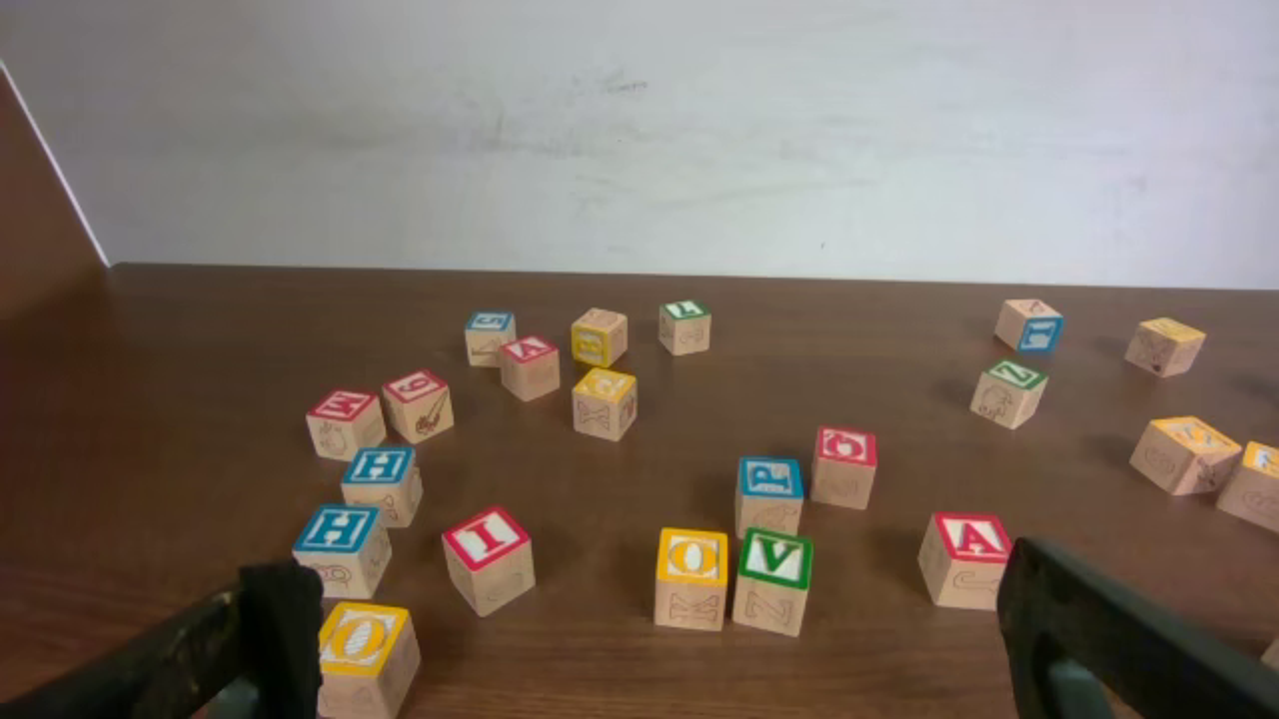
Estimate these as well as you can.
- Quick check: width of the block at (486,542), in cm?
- 3.7 centimetres
